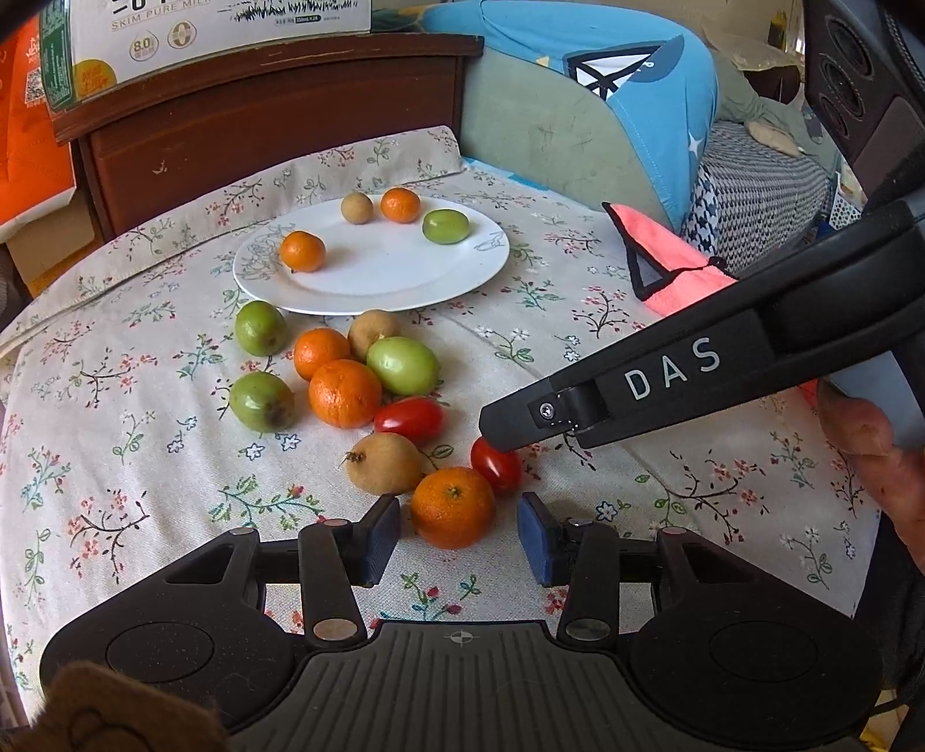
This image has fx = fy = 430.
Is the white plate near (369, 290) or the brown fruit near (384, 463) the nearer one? That's the brown fruit.
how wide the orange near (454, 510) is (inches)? Best guess: 1.2 in.
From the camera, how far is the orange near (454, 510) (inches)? Estimated at 5.8 in.
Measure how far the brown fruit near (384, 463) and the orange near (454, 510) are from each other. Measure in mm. Close to 33 mm.
